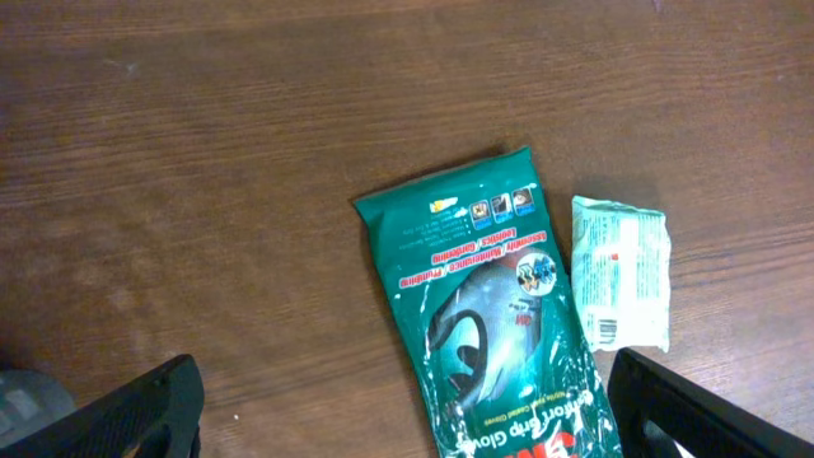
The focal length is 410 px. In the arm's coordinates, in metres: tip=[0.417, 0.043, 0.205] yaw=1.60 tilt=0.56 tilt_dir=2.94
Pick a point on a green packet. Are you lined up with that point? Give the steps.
Green packet: at (467, 261)
Where the gripper would land: (365, 301)
Error right in the image ≈ 0.073 m
Error up in the image ≈ 0.029 m
Image right, in the arm's axes = (cos(yaw), sin(yaw)) = (cos(1.60), sin(1.60)) = (-0.029, 1.000)
Image up, in the arm's axes = (-sin(yaw), cos(yaw)) = (-1.000, -0.029)
Move = error right * image right + error up * image up = 0.073 * (-0.029, 1.000) + 0.029 * (-1.000, -0.029) = (-0.031, 0.072) m
Target = tip + move = (0.417, 0.043) + (-0.031, 0.072) = (0.386, 0.115) m
Length of the move = sqrt((-0.031)^2 + 0.072^2) = 0.078 m
Lined up (within 0.02 m)? 0.078 >= 0.02, so no
